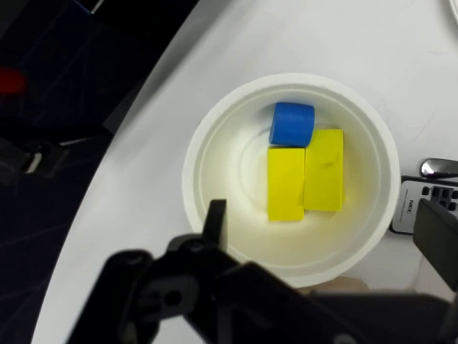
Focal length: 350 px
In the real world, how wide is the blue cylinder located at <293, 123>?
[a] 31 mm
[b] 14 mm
a
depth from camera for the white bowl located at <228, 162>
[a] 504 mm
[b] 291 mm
b
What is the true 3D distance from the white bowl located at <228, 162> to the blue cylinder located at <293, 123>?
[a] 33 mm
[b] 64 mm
b
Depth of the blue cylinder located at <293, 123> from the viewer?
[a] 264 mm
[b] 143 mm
a
